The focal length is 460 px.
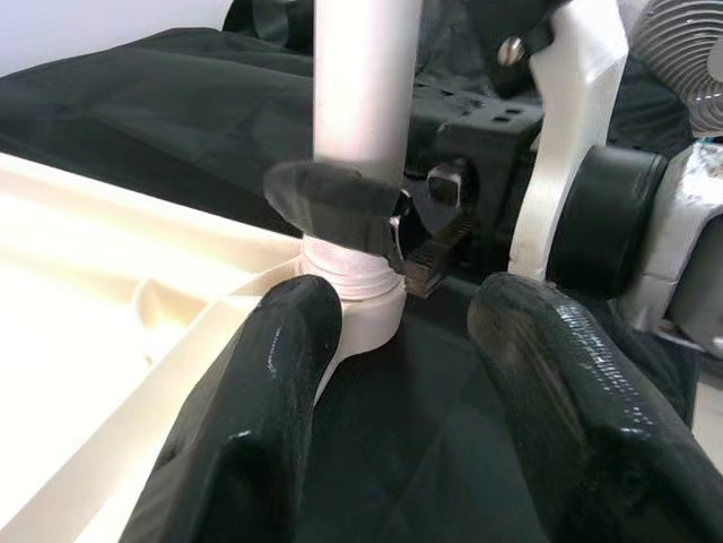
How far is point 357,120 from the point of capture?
0.148 metres

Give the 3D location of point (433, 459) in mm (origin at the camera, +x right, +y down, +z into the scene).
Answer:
(30, 81, 201)

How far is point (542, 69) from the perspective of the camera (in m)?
0.108

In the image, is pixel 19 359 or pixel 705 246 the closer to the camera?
pixel 705 246

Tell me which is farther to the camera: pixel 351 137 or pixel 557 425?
pixel 351 137

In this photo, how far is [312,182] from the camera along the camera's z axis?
149 millimetres

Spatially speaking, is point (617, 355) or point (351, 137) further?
point (351, 137)

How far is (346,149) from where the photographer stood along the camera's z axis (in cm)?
15.3

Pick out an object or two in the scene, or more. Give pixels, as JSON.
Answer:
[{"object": "fan", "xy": [679, 45]}]

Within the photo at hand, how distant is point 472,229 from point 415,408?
0.107 m

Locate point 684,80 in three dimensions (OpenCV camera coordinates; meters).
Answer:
(0.246, -0.148, 0.352)

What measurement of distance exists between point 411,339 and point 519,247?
12.3cm

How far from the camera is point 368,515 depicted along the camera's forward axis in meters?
0.186

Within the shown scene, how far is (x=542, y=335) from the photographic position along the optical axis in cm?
7.0

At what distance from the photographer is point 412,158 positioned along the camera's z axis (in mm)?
162

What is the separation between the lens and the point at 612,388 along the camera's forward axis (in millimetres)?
60

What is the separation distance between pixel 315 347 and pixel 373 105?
3.64 inches

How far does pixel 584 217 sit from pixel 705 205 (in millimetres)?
27
